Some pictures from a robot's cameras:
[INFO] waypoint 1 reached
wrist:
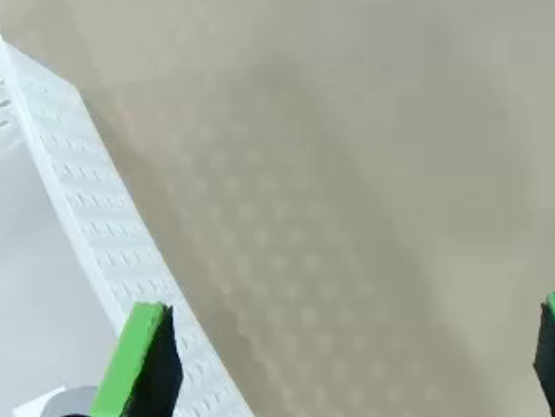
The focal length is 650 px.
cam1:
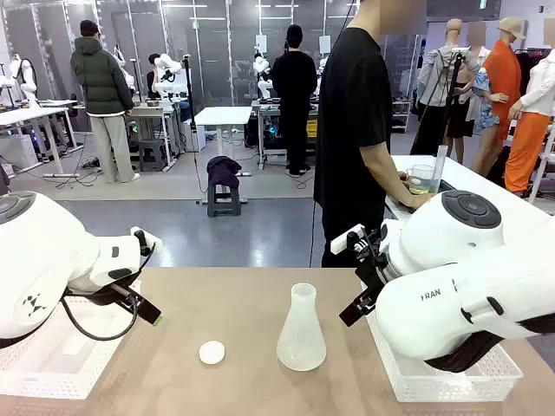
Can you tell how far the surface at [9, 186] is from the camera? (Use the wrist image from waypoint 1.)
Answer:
about 29.0cm
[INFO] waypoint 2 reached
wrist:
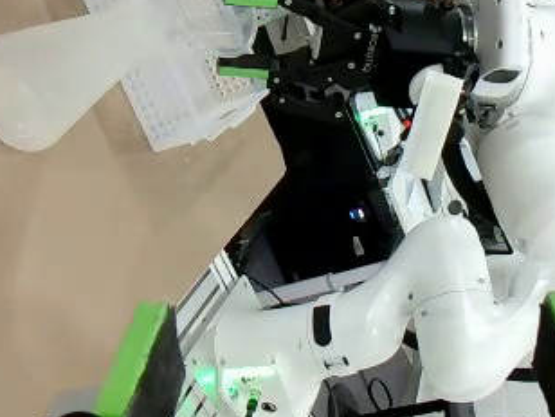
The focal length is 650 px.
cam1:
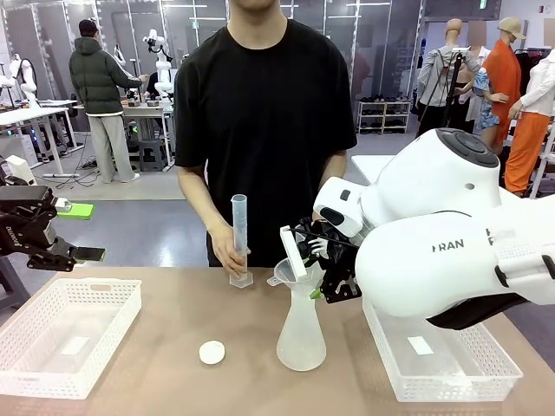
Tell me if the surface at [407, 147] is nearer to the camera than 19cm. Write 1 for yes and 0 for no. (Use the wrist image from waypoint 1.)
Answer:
0
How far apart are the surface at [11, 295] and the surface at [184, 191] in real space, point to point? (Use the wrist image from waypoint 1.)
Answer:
about 10.2cm
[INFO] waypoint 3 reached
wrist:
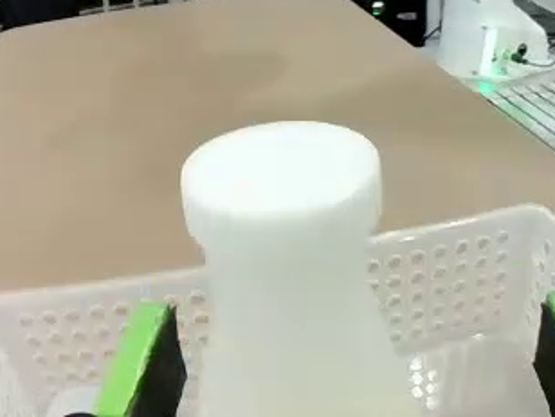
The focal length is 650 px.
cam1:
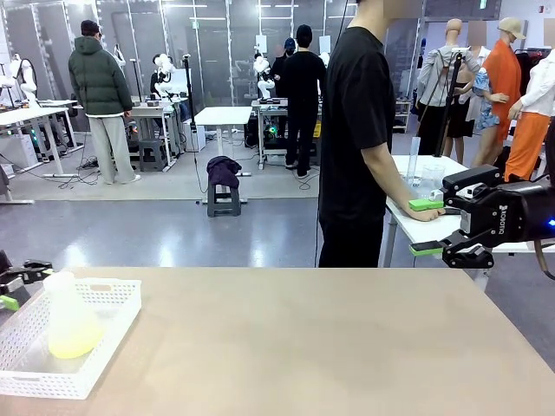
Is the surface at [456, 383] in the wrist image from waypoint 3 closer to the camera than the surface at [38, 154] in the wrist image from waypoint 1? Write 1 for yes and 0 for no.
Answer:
0
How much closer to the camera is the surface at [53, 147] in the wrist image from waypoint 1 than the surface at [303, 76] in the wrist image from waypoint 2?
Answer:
26.9cm
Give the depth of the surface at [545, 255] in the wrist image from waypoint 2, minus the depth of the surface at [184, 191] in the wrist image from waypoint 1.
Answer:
24.6cm
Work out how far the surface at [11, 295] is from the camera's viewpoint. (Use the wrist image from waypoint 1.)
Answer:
about 29.0cm
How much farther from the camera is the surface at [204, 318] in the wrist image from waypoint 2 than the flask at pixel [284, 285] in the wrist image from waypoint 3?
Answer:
78.7cm
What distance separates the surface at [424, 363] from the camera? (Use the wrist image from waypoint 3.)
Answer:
about 33.4cm
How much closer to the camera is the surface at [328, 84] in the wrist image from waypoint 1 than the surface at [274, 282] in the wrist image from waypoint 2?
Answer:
256.3cm
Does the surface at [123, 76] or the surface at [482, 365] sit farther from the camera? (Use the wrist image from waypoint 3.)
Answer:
the surface at [123, 76]
